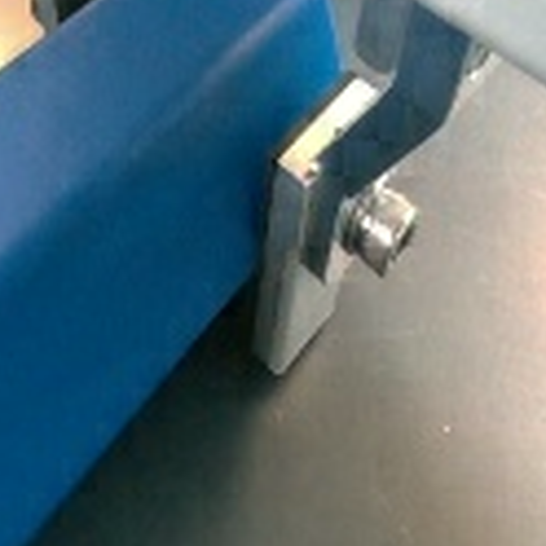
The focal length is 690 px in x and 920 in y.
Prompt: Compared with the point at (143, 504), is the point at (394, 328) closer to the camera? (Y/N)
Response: N.

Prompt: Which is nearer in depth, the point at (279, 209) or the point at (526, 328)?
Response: The point at (279, 209).

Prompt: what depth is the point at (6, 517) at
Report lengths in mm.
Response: 101 millimetres.

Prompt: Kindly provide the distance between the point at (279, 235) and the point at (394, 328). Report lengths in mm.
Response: 35 millimetres.

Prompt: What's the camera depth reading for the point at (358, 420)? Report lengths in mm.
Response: 138 millimetres.

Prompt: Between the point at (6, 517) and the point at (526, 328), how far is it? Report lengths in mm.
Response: 107 millimetres.

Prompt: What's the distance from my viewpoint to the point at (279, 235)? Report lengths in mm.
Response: 128 millimetres.

